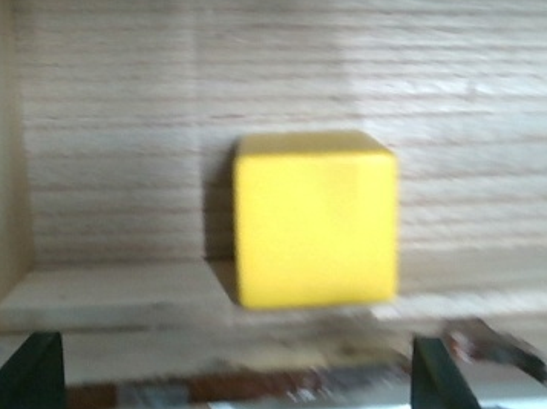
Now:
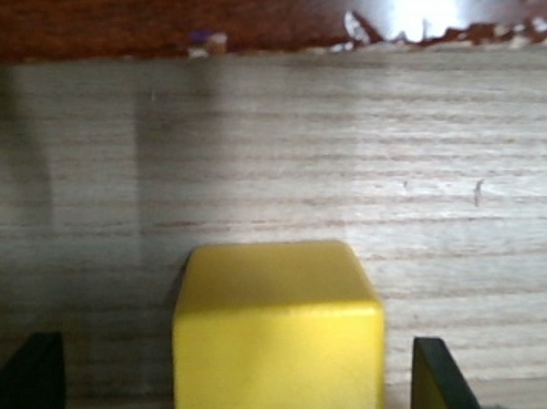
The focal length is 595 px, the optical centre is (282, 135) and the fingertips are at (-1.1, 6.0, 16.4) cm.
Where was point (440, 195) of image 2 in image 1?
[440, 93]
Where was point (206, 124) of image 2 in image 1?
[250, 34]
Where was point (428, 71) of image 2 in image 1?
out of view
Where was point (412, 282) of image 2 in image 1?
[419, 166]
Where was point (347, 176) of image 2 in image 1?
[364, 77]
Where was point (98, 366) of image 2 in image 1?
[163, 235]
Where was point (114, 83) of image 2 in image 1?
[178, 0]
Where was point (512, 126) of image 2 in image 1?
[499, 36]
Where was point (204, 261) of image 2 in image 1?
[251, 139]
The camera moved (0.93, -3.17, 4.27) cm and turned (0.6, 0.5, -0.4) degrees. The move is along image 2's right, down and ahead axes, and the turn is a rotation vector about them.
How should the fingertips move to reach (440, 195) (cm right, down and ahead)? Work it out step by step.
In image 1: (440, 93)
Lens distortion: small
Corrected for the turn = (440, 93) rotated by (-0.6, -0.5, 0.4) degrees = (435, 100)
Shift in y = 100 - 195 = -95 px
Pixels from centre = 100 - 135 = -35 px
Depth = (focal length * move down - pixels from centre * move ahead) / shift = (595 * (-3.17) - (-35) * 4.27) / (-95) = (-1886.15 - (-149.45)) / (-95) = -1736.7 / (-95) = 18.3 cm
Right of the camera = (x - centre x) * depth / focal length = (440 - 282) * 18.3 / 595 = 4.9 cm
Down from the camera = (y - centre y) * depth / focal length = (195 - 135) * 18.3 / 595 = 1.8 cm
From the fingertips = (right, down, depth) - fingertips = (4.9, 1.8, 18.3) - (-1.1, 6.0, 16.4) = (6.0, -4.2, 1.9) cm
Between the fingers? no
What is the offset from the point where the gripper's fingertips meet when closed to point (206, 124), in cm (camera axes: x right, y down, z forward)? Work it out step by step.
In image 1: (250, 34)
Lens distortion: small
Corrected for the turn = (250, 34) rotated by (-0.6, -0.5, 0.4) degrees = (246, 40)
Shift in y = 40 - 124 = -84 px
Pixels from centre = 40 - 135 = -95 px
Depth = (focal length * move down - pixels from centre * move ahead) / shift = (595 * (-3.17) - (-95) * 4.27) / (-84) = (-1886.15 - (-405.65)) / (-84) = -1480.5 / (-84) = 17.6 cm
Right of the camera = (x - centre x) * depth / focal length = (206 - 282) * 17.6 / 595 = -2.2 cm
Down from the camera = (y - centre y) * depth / focal length = (124 - 135) * 17.6 / 595 = -0.3 cm
From the fingertips = (right, down, depth) - fingertips = (-2.2, -0.3, 17.6) - (-1.1, 6.0, 16.4) = (-1.1, -6.3, 1.2) cm
Between the fingers? no
